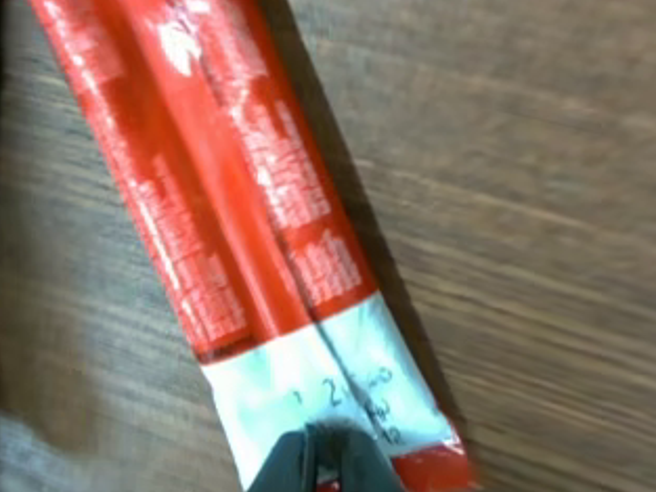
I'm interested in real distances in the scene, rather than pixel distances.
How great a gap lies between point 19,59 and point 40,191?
0.072 ft

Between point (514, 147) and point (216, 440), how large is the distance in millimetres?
67

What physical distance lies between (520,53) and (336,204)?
0.03m

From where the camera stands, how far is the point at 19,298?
0.393ft

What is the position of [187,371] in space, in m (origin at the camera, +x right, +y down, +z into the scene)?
(-0.023, 0.021, 0.113)

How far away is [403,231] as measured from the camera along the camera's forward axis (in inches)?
3.85

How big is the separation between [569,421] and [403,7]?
62 millimetres

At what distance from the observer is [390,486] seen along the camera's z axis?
0.08 meters

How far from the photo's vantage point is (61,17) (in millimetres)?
95

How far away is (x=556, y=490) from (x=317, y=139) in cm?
6.2

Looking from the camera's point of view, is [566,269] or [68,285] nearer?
[566,269]

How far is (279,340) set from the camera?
99 mm

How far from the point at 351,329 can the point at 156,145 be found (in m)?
0.04

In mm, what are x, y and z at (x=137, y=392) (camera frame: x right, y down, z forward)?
(-33, 25, 117)

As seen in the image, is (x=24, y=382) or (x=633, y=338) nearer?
(x=633, y=338)

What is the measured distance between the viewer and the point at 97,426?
12.1cm

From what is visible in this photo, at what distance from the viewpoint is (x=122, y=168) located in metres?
0.10

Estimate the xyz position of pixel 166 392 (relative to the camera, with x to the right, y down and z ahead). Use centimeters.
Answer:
(-2.7, 2.5, 11.5)

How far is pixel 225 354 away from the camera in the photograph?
0.10m

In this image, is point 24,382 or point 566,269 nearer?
point 566,269

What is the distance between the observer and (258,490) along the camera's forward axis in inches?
2.93
